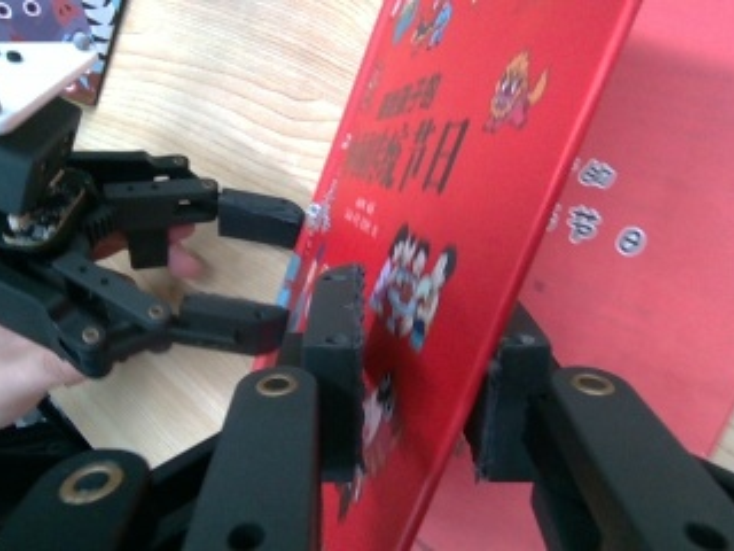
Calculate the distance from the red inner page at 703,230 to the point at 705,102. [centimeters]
about 4.2 cm
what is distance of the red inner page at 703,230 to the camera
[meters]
about 0.161 m
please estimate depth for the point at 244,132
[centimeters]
about 27.5 cm
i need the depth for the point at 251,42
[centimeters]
about 27.5 cm
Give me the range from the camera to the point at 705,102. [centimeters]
about 16.2 cm
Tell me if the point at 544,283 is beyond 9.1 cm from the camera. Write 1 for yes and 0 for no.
1
